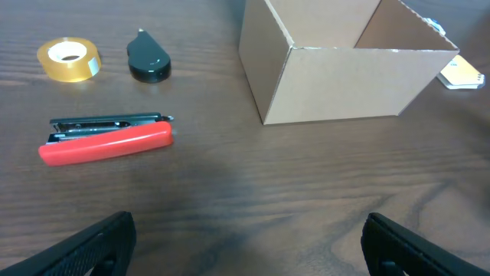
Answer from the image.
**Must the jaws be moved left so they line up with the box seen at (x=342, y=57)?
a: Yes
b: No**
b

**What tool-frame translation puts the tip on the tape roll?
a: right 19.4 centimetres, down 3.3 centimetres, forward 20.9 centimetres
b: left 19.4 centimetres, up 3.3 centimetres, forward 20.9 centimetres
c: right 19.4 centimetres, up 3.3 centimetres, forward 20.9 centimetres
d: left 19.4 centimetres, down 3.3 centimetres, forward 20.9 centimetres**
b

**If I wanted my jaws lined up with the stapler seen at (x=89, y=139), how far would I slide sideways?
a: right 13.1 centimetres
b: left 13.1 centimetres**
b

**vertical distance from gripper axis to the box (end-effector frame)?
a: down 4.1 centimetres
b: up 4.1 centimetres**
b

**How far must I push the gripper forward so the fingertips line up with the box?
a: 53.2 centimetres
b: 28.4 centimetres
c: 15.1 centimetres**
c

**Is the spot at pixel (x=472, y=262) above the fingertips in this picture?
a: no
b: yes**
a

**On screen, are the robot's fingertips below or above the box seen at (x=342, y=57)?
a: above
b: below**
b

